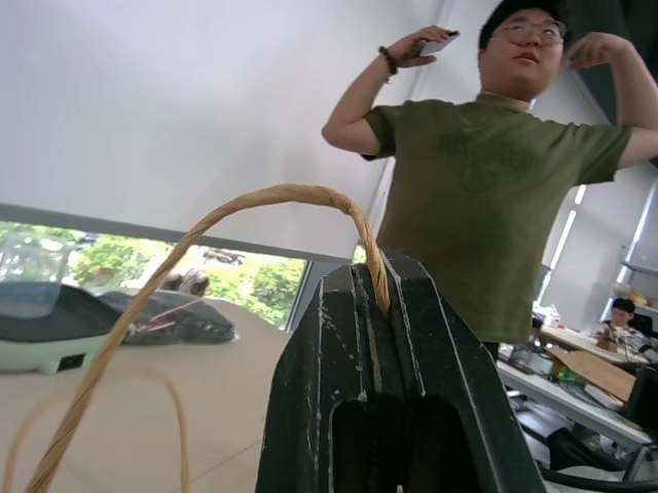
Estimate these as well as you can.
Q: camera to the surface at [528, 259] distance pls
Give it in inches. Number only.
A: 36.7
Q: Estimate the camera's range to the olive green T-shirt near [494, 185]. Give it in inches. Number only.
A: 35.4
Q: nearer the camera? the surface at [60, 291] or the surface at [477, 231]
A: surface at [60, 291]
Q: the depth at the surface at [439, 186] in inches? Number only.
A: 37.1
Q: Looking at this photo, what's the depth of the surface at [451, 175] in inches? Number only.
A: 36.5
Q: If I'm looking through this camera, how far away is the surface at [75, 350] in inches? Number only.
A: 18.0
